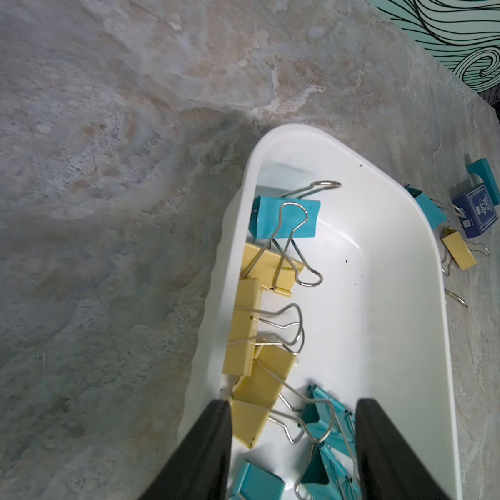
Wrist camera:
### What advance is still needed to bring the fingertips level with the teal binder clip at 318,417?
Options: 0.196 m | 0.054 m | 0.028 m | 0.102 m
0.054 m

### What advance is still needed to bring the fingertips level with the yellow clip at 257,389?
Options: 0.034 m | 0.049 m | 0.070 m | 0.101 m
0.049 m

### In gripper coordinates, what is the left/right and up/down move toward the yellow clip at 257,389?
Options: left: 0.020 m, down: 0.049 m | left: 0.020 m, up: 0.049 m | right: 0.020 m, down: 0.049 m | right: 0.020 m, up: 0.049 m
left: 0.020 m, down: 0.049 m

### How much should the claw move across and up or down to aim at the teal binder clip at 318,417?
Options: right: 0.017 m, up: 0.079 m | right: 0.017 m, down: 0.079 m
right: 0.017 m, down: 0.079 m

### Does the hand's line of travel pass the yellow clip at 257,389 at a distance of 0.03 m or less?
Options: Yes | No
No

